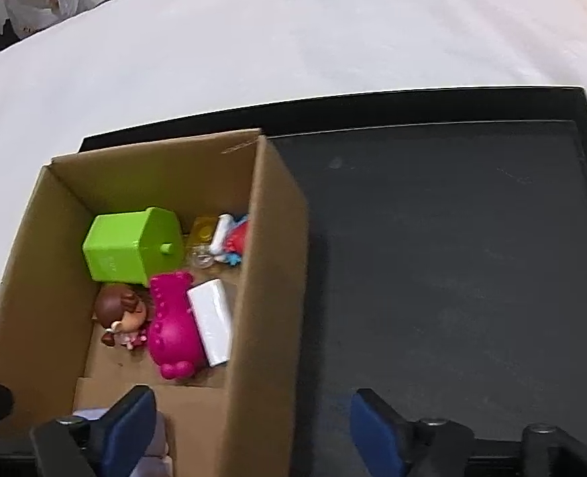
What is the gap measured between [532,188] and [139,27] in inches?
18.32

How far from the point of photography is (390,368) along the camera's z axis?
28.4cm

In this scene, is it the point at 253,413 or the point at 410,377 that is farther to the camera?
the point at 410,377

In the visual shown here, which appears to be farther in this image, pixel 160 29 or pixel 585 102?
pixel 160 29

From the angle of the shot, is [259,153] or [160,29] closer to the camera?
[259,153]

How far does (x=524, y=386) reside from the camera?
0.847 feet

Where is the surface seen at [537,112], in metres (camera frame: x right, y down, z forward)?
(0.181, -0.095, 0.332)

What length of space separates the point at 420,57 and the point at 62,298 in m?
0.340

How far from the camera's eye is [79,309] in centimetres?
32.1

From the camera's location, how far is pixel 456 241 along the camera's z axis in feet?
1.026

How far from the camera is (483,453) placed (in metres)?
0.084

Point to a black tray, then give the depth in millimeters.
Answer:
[472,264], 303 millimeters

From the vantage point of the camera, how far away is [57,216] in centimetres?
30.9

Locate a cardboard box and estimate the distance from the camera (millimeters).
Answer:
[271,264], 252 millimeters

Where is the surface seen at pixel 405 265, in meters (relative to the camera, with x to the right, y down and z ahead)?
(0.072, 0.016, 0.314)

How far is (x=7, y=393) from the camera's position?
23.9cm

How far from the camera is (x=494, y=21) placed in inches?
15.67

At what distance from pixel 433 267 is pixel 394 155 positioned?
0.304ft

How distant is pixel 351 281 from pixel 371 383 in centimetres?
6.8

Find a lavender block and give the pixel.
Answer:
(151,462)
